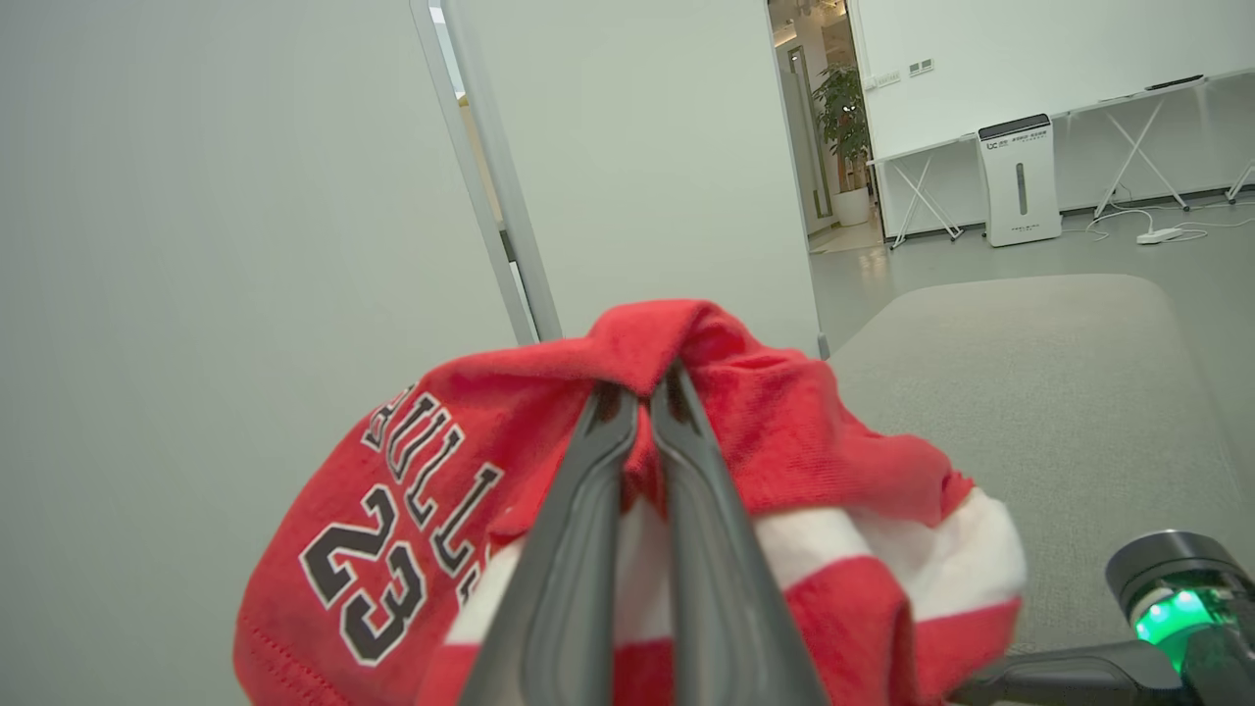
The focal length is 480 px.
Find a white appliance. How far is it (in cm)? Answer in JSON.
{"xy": [1017, 143], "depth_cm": 248.6}
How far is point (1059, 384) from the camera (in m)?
0.611
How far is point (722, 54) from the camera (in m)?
1.079
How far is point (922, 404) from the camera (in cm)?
65.9
